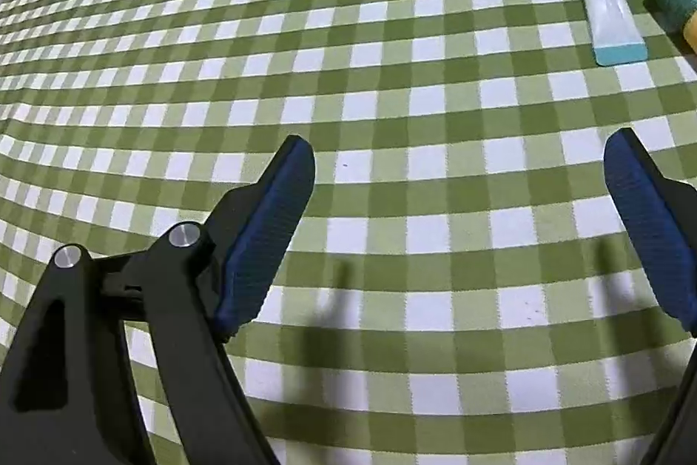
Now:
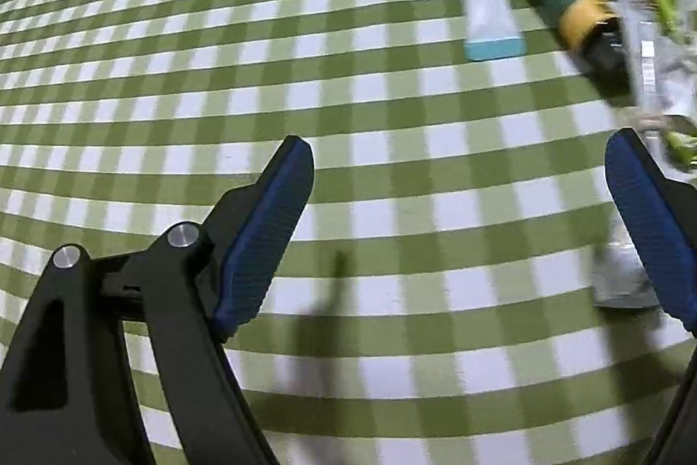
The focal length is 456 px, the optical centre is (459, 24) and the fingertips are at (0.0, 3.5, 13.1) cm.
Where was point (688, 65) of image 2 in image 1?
out of view
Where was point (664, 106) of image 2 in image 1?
out of view
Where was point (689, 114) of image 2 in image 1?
out of view
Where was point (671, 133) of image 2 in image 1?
out of view
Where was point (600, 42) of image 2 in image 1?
out of view
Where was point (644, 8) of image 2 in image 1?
out of view
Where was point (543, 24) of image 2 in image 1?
[662, 30]
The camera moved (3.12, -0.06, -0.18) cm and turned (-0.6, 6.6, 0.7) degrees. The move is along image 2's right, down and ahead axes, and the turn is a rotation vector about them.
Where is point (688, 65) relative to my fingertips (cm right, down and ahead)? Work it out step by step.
Match in image 1: out of view, so can't triangulate
Depth ≈ 15.7 cm
Right of the camera ≈ 8.7 cm
Down from the camera ≈ 1.6 cm
From the fingertips = (right, down, depth) - fingertips = (8.7, 1.6, 15.7) - (0.0, 3.5, 13.1) = (8.7, -1.9, 2.6) cm
Would closing now pinch that exact spot? no
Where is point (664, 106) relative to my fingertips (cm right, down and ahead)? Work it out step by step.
Match in image 1: out of view, so can't triangulate
Depth ≈ 14.3 cm
Right of the camera ≈ 7.0 cm
Down from the camera ≈ 2.8 cm
From the fingertips = (right, down, depth) - fingertips = (7.0, 2.8, 14.3) - (0.0, 3.5, 13.1) = (7.0, -0.7, 1.2) cm
Would closing now pinch that exact spot? no
